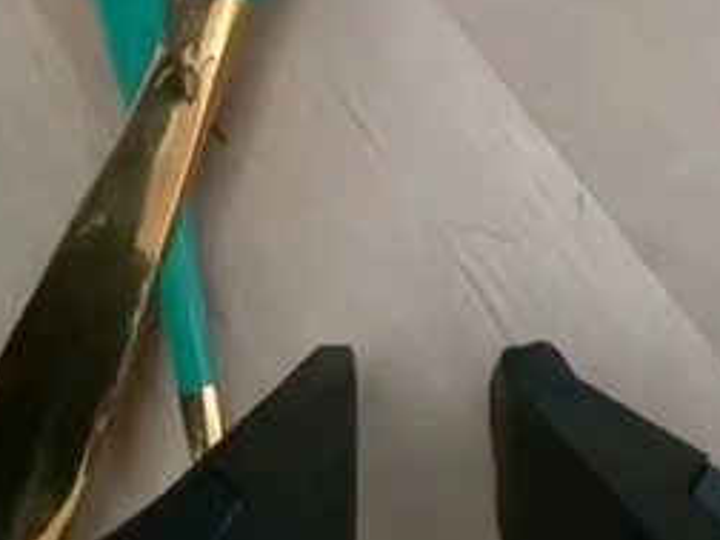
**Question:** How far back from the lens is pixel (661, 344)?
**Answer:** 10 cm.

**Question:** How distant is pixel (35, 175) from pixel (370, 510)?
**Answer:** 6 cm.

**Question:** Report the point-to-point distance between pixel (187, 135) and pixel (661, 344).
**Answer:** 6 cm.

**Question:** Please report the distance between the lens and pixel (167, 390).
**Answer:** 11 cm.

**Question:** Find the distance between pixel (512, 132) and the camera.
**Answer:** 10 cm.

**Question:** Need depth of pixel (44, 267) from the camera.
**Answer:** 12 cm.

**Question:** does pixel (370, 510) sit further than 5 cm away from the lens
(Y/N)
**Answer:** Y.

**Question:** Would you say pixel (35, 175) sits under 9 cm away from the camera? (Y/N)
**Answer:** N.

